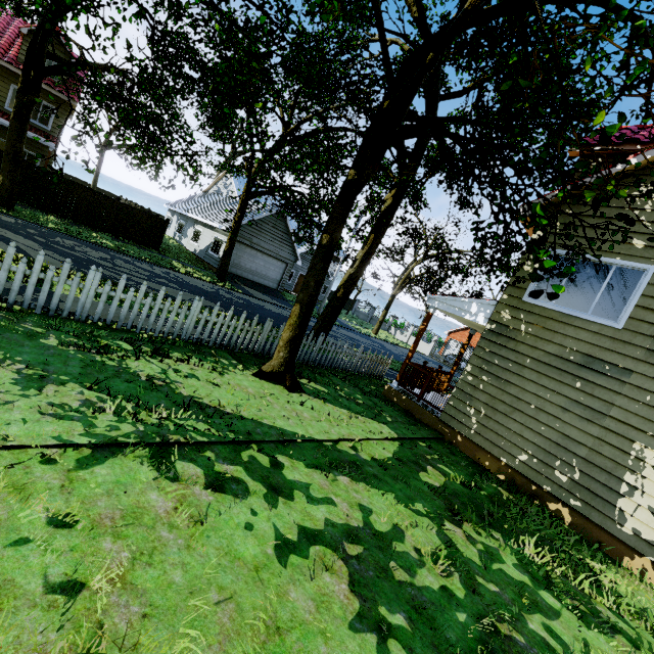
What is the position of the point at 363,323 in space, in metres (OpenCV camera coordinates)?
(4.02, -0.40, 36.28)

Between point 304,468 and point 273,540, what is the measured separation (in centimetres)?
142

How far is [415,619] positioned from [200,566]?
2.03m

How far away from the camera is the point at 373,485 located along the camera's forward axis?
495 cm

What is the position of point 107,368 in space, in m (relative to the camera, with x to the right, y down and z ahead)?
(-3.28, 0.62, 4.90)

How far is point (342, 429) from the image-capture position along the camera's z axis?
20.9ft

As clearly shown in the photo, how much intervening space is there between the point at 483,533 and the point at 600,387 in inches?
165

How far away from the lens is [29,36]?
18.0 metres

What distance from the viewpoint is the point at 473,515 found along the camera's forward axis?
5.12 metres

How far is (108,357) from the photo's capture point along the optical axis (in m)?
5.25

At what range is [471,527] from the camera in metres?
5.00

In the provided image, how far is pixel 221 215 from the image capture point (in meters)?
26.4

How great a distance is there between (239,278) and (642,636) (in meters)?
24.1

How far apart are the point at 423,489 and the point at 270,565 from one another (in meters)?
3.41

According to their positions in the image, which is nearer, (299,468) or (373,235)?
(299,468)

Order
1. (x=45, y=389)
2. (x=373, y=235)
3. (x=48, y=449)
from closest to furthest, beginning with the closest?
(x=48, y=449) < (x=45, y=389) < (x=373, y=235)

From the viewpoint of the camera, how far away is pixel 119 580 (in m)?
2.30

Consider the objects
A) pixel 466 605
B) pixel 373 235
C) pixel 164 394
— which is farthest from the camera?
pixel 373 235

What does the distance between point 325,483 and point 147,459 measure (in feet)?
7.39

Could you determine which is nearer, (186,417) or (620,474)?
(186,417)

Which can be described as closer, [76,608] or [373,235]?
[76,608]

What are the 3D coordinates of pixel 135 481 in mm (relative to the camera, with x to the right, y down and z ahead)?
(-1851, 1495, 3158)

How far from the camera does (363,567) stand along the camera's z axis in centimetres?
335
